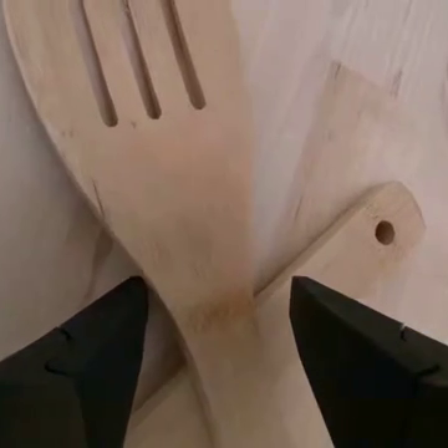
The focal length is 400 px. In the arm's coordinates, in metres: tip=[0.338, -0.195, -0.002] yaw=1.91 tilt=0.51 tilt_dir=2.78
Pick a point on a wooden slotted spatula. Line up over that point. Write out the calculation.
Wooden slotted spatula: at (131, 61)
Where the gripper would land: (219, 297)
Error right in the image ≈ -0.024 m
Error up in the image ≈ 0.061 m
Image right, in the arm's axes = (cos(yaw), sin(yaw)) = (cos(1.91), sin(1.91)) = (-0.333, 0.943)
Image up, in the arm's axes = (-sin(yaw), cos(yaw)) = (-0.943, -0.333)
Move = error right × image right + error up × image up = -0.024 × (-0.333, 0.943) + 0.061 × (-0.943, -0.333) = (-0.050, -0.043) m
Target = tip + move = (0.338, -0.195) + (-0.050, -0.043) = (0.288, -0.238) m
Distance to move = √((-0.050)² + (-0.043)²) = 0.066 m
Lined up before the move (within 0.02 m)? 0.066 ≥ 0.02, so no
